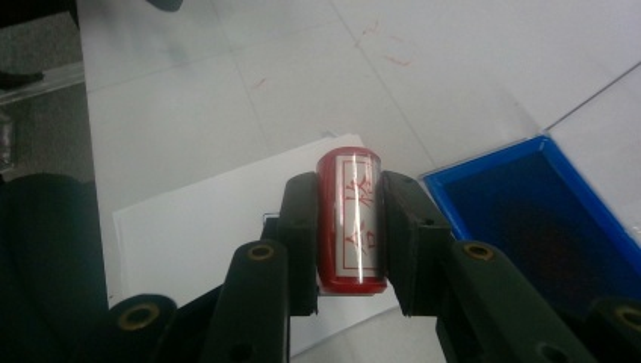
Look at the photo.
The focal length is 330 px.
Relative to the camera, is the red stamp at (354, 220) farther off than the surface at (554, 100)?
nope

Determine whether the surface at (127, 168) is positioned at a distance of less than 10 centimetres from the camera.
nope

distance from camera to the surface at (411, 32) (centimeters)? No need to be exact. Write numbers in words.
twenty-six centimetres

Which object, the surface at (452, 38) or the surface at (153, 183), has more distance to the camera?
the surface at (452, 38)

Distance of the surface at (440, 280) from the lens (centimeters)? No need to be exact. Write numbers in words.
seven centimetres

